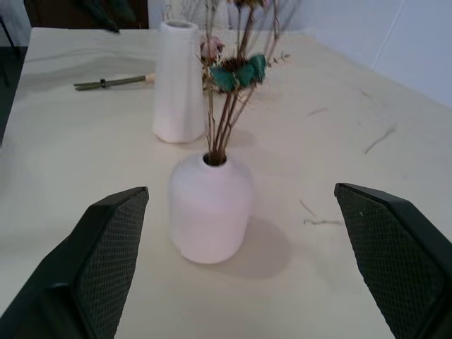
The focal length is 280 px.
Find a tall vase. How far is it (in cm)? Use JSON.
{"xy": [210, 197], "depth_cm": 21.4}
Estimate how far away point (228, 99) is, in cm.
17.7
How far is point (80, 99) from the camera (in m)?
0.448
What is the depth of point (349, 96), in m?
0.593
